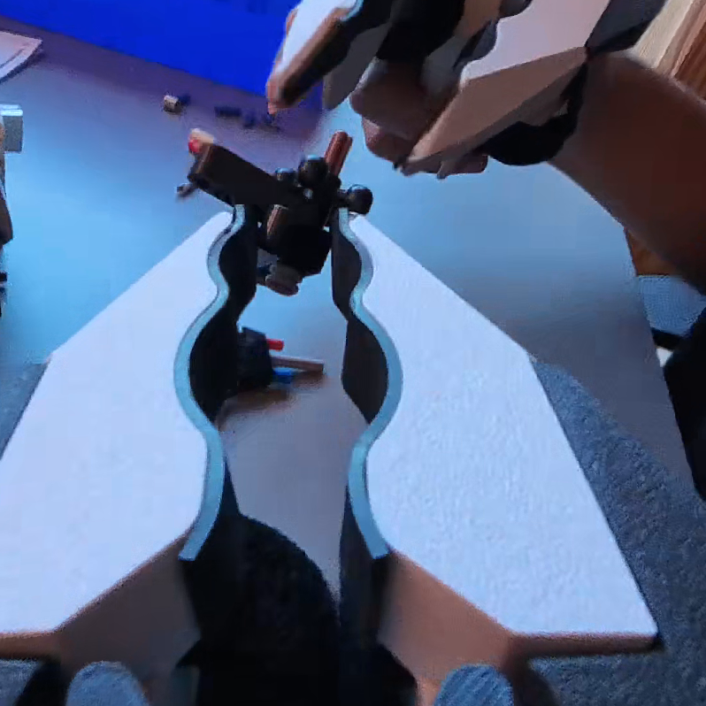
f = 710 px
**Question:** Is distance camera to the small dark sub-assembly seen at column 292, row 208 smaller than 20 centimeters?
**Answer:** yes

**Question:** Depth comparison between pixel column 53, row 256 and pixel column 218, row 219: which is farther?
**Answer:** pixel column 53, row 256

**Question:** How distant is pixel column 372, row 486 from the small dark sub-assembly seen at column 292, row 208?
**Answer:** 7.8 centimeters

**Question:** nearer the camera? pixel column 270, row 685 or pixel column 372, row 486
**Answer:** pixel column 372, row 486

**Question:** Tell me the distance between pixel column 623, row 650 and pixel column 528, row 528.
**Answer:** 1.4 centimeters

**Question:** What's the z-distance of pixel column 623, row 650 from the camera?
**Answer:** 6.8 centimeters

